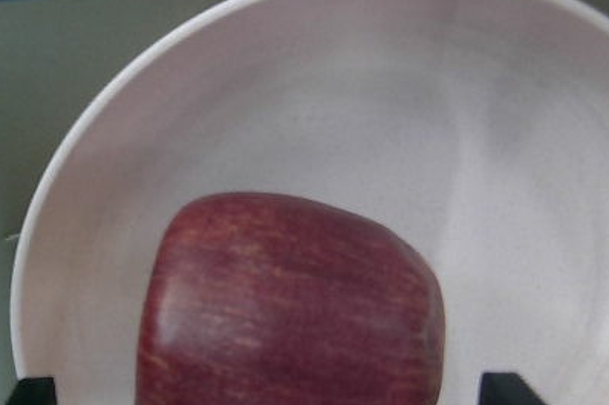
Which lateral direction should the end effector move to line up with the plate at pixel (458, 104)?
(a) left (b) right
(b) right
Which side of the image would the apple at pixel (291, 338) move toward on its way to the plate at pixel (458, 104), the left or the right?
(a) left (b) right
(b) right
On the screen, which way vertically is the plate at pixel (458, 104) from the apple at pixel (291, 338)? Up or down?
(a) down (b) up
(b) up
